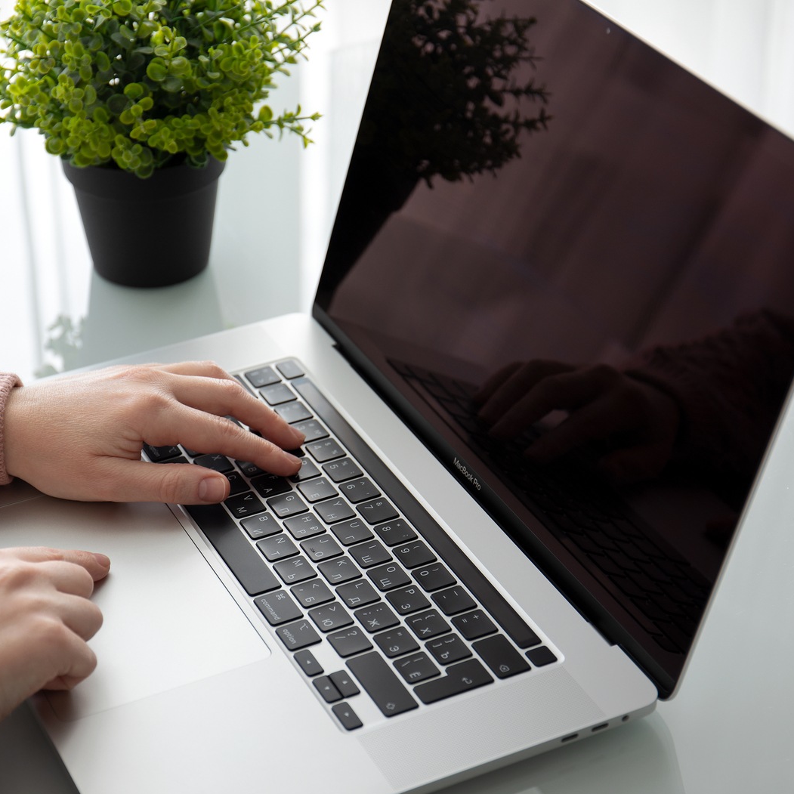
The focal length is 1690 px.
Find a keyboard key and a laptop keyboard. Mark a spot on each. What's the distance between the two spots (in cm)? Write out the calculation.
Keyboard key: at (234, 549), depth ≈ 91.0 cm
Laptop keyboard: at (358, 567), depth ≈ 89.8 cm
Gap in the image plane ≈ 6.7 cm
Depth gap = 91.0 - 89.8 = 1.2 cm
Distance = sqrt(gap in the image plane^2 + depth gap^2) = sqrt(6.7^2 + 1.2^2) = 6.8 cm
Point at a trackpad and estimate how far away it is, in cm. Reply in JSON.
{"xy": [133, 597], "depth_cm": 88.1}
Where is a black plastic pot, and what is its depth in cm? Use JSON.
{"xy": [147, 221], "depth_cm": 110.2}
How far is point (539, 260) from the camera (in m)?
0.90
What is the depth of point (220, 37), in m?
1.04
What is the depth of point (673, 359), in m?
0.82
